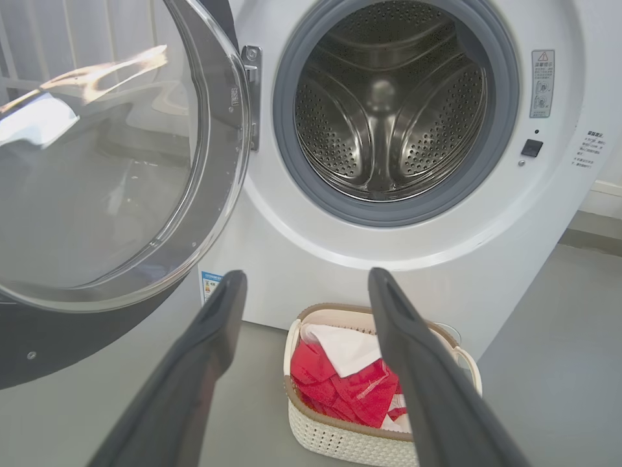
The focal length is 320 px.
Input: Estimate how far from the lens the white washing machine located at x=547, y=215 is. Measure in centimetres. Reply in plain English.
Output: About 45 centimetres from the camera.
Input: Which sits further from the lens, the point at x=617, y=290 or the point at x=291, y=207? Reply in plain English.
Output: The point at x=617, y=290 is further away.
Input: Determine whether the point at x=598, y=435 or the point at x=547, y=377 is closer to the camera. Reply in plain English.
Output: The point at x=598, y=435, by the look of it.
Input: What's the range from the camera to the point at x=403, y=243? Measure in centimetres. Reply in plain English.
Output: It's roughly 55 centimetres from the lens.
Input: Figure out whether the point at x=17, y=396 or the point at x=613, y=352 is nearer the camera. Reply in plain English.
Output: Closer: the point at x=17, y=396
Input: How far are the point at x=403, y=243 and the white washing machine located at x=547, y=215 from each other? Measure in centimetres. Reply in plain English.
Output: Roughly 21 centimetres in a straight line.
